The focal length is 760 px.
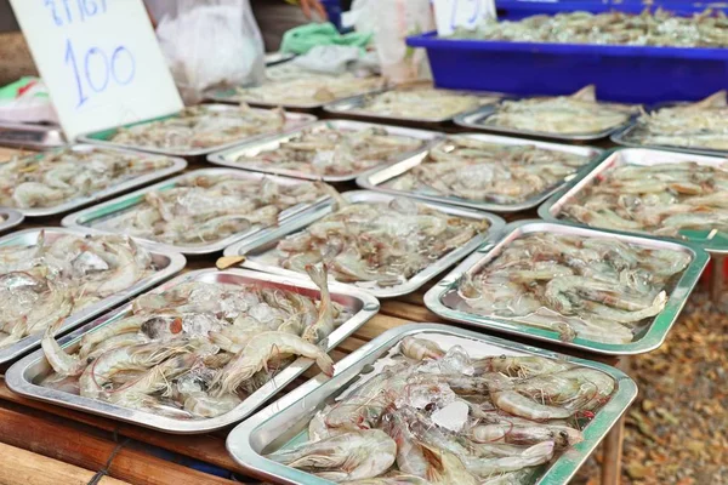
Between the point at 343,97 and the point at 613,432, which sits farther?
the point at 343,97

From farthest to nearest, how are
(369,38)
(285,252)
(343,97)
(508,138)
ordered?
1. (369,38)
2. (343,97)
3. (508,138)
4. (285,252)

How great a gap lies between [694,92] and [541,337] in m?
2.23

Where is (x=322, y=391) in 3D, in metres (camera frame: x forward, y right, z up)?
(1.53, -0.08, -0.30)

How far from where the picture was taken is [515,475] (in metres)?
1.30

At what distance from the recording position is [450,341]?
5.67ft

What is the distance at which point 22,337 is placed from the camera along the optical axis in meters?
1.78

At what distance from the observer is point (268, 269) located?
207 centimetres

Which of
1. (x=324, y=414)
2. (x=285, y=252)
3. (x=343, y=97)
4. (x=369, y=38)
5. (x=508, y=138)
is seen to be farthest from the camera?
(x=369, y=38)

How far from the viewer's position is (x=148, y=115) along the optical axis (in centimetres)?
367

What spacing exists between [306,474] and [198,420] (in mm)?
282

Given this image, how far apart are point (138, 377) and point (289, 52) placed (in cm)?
396

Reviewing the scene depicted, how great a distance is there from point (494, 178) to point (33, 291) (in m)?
1.51

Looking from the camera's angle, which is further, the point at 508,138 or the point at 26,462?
the point at 508,138

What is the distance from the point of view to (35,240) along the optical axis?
93.9 inches

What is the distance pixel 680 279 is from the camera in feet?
6.30

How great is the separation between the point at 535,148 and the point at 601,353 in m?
1.55

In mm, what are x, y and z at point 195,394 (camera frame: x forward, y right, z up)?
(1532, -339, -307)

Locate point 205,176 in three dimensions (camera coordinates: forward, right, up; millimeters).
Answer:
(2844, -593, 248)

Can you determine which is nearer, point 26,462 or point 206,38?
point 26,462

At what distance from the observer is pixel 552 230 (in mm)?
2277

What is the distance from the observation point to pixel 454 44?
3727mm

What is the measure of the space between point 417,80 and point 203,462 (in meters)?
3.27
